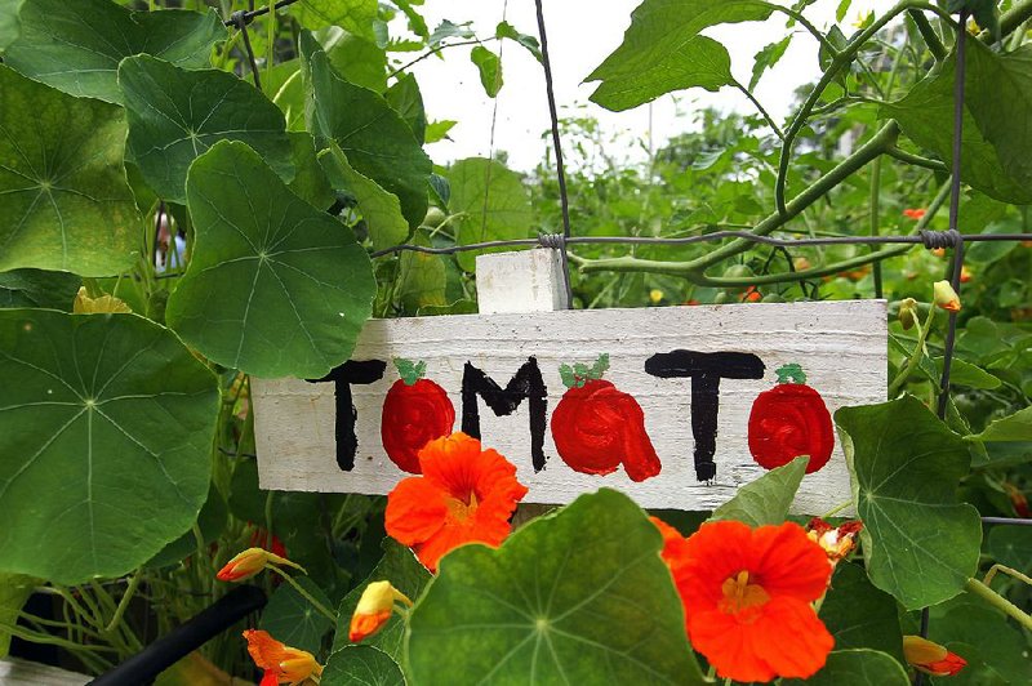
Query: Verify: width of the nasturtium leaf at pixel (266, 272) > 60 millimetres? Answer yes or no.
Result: yes
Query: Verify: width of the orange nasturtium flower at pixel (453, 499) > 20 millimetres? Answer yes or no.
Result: yes
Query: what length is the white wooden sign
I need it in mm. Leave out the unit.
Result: 274
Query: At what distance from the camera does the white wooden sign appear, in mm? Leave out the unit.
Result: 439
